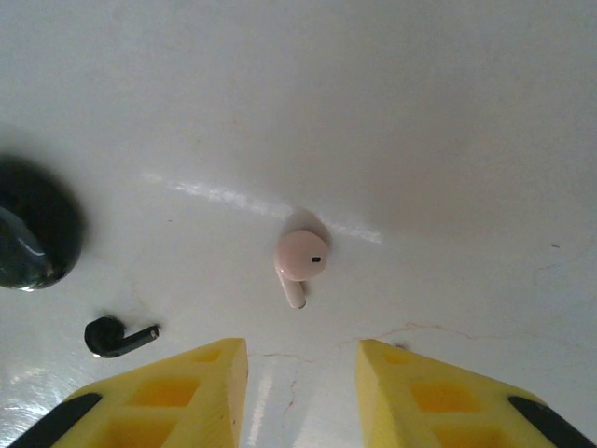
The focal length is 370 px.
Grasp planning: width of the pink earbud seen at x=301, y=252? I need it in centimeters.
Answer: 1.4cm
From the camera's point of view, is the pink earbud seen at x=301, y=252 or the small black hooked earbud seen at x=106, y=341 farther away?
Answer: The small black hooked earbud
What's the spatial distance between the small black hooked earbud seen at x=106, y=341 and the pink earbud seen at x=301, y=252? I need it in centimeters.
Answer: 10.1cm
